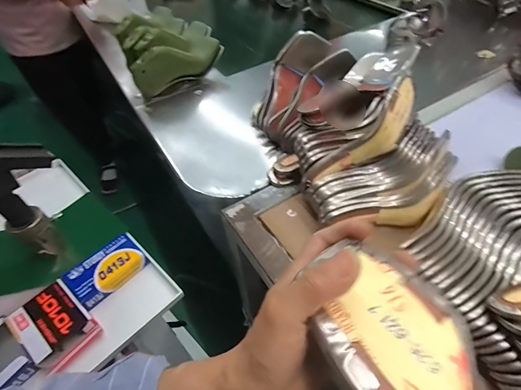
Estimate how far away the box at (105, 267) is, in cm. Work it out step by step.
Edges: (73, 294), (138, 245)
Actual size ~ 14.1 cm
Size in pixels = sqrt((138 - 73)**2 + (294 - 245)**2) = 81 px
Focal length ~ 310 px
Depth = focal length * actual size / size in pixels = 310 * 14.1 / 81 = 54.0 cm
